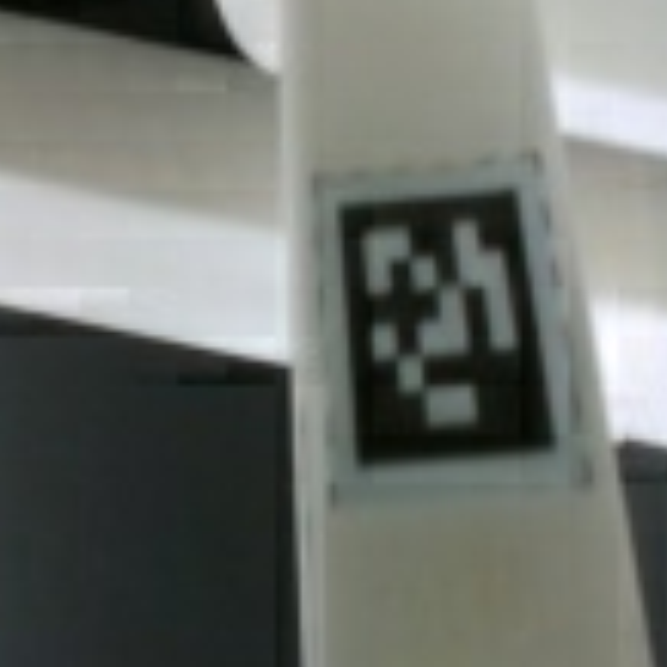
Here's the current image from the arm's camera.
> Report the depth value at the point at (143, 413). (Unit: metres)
0.257 m
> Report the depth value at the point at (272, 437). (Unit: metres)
0.257 m
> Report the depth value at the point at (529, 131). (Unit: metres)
0.114 m
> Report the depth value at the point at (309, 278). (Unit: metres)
0.107 m
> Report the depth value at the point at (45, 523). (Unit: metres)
0.280 m
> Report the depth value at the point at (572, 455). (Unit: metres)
0.099 m
